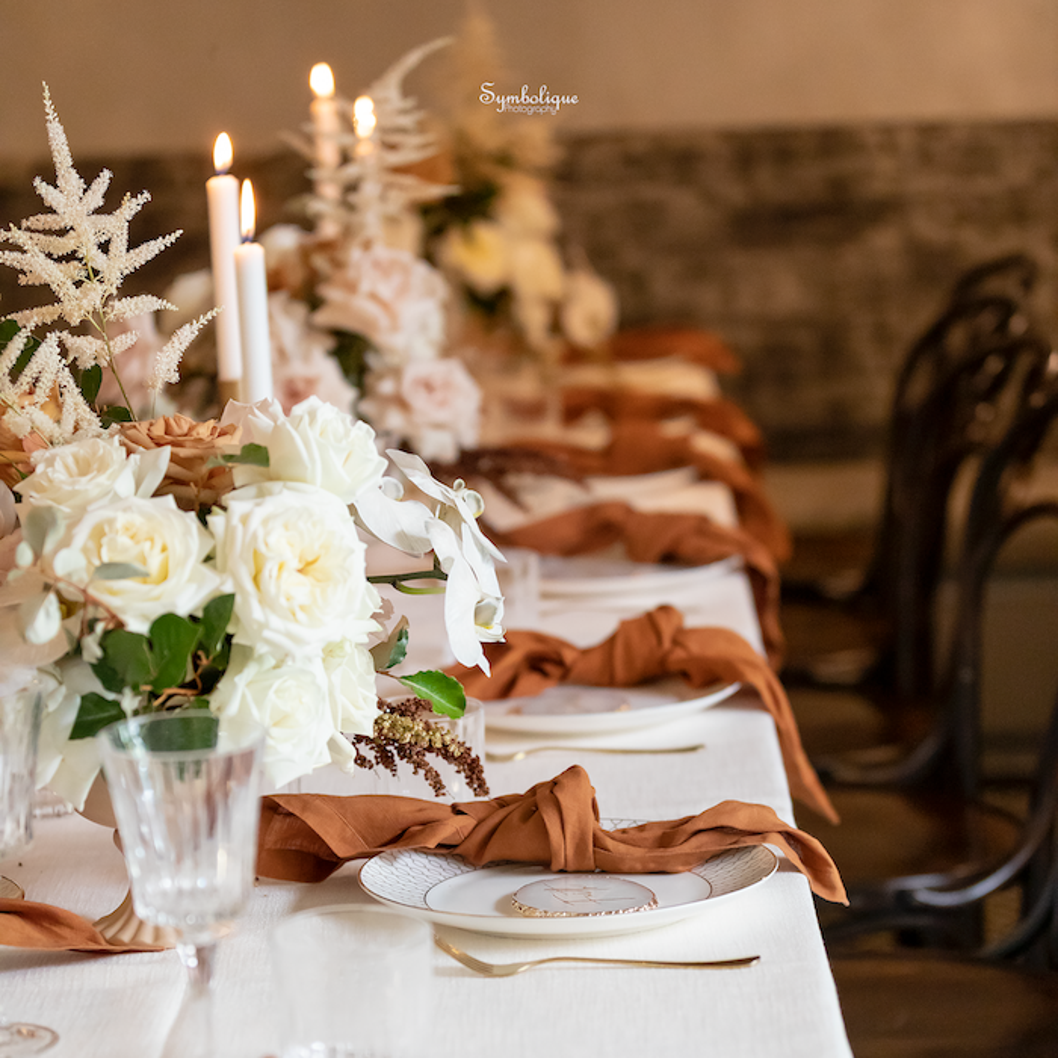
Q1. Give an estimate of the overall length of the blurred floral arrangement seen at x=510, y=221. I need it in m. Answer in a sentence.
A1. The overall length of the blurred floral arrangement seen at x=510, y=221 works out to 0.52m.

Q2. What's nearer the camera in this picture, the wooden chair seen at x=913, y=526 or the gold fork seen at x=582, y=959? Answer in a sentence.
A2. When the wooden chair seen at x=913, y=526 and the gold fork seen at x=582, y=959 are compared by distance to the camera, the closer is the gold fork.

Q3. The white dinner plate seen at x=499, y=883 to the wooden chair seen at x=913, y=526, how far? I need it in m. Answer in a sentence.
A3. The distance from the white dinner plate seen at x=499, y=883 to the wooden chair seen at x=913, y=526 is 1.37m.

